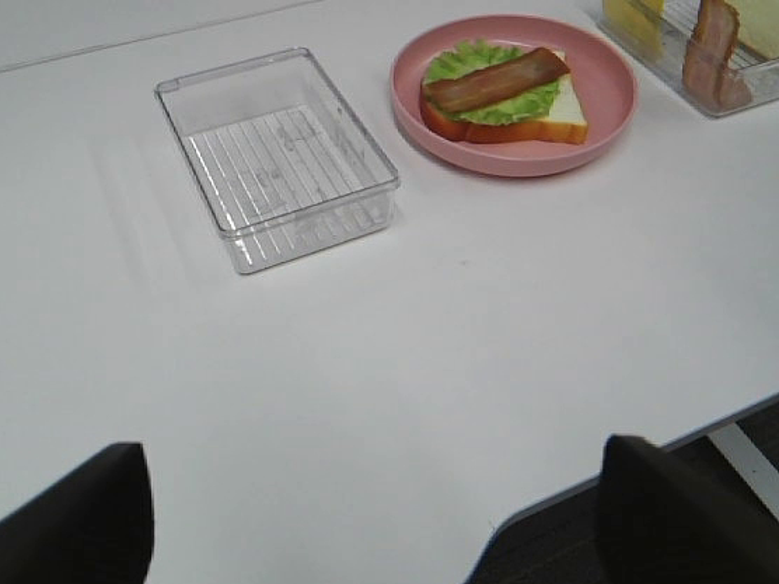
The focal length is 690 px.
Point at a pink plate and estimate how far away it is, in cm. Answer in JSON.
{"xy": [604, 80], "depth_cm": 61.0}
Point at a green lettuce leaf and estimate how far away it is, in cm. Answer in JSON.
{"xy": [470, 56], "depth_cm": 61.7}
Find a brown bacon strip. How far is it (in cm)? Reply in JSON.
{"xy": [498, 83], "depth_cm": 58.4}
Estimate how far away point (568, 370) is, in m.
0.44
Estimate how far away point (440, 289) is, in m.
0.49
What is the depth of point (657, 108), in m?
0.61
